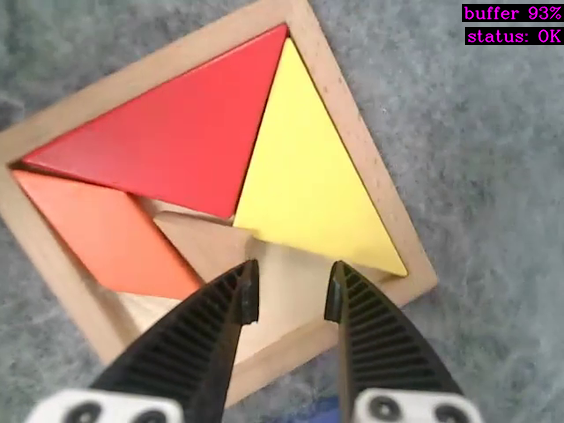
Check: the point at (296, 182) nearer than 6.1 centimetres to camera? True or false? False.
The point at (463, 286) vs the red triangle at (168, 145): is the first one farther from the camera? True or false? True.
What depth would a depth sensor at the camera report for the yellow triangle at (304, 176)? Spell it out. Fourteen centimetres.
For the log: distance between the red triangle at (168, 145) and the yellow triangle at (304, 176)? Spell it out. Five centimetres.
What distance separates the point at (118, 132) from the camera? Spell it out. Thirteen centimetres.
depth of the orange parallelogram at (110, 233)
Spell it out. Fourteen centimetres.
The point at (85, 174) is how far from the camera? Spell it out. Thirteen centimetres.
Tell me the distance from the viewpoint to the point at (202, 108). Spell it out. Thirteen centimetres.
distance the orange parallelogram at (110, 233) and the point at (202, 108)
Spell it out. Five centimetres.
